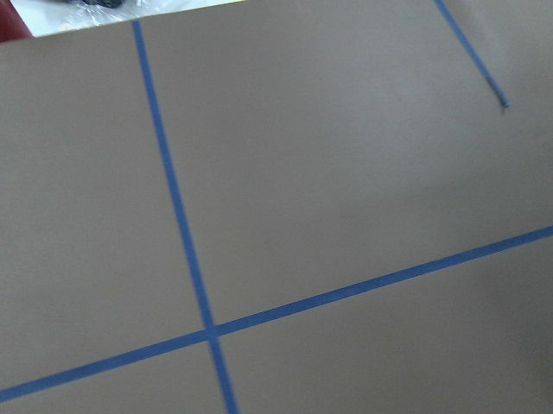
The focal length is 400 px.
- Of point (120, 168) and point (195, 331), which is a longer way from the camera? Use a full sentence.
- Looking at point (120, 168) and point (195, 331), the one further back is point (120, 168).
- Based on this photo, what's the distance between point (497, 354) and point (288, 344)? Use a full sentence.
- From point (497, 354) to point (288, 344) it is 7.5 inches.
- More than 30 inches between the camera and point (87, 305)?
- no
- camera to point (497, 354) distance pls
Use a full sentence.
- The camera sees point (497, 354) at a depth of 14.3 inches.
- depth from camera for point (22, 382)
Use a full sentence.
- The distance between the lens and point (22, 382) is 13.8 inches.
